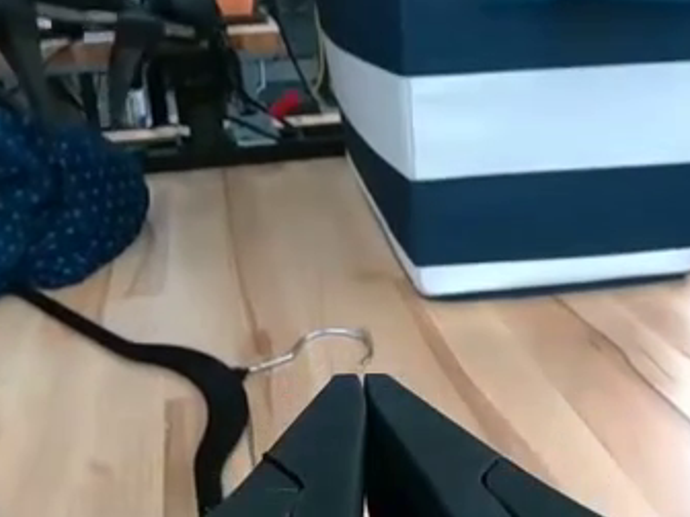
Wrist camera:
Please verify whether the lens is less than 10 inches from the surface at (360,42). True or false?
false
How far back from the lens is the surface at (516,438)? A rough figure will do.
14 inches
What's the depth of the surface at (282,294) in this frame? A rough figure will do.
19 inches
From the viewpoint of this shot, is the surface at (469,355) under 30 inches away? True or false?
true
